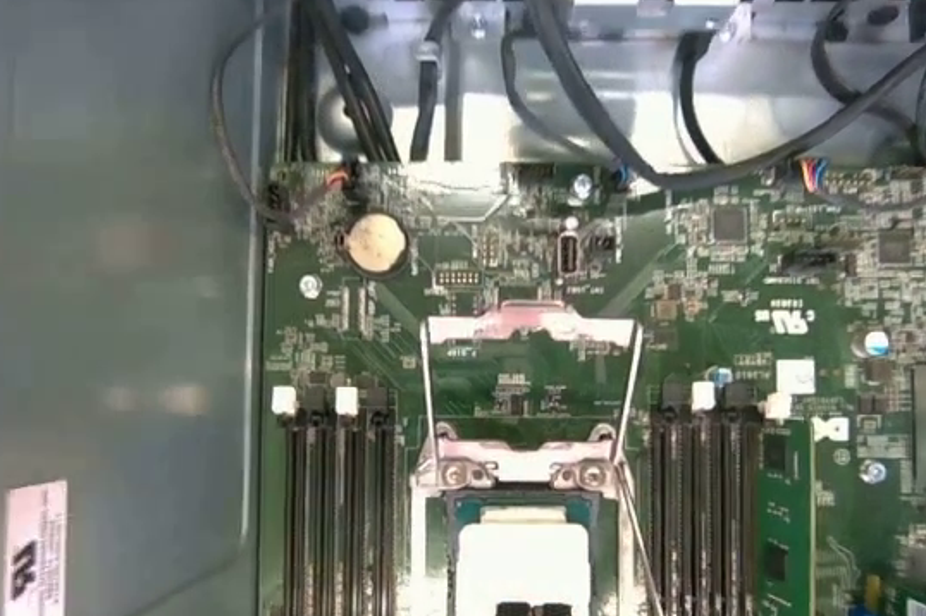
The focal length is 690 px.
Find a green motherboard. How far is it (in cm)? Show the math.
Pixel: (512, 346)
Edge pixels: (263, 443), (917, 445)
Apparent size = √((917 - 263)² + (445 - 443)²) = 654 px
Actual size ≈ 22.5 cm
Depth = focal length × actual size / apparent size = 690 × 22.5 / 654 = 23.7 cm
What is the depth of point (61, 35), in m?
0.13
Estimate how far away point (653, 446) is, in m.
0.23
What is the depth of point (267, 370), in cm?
23.6
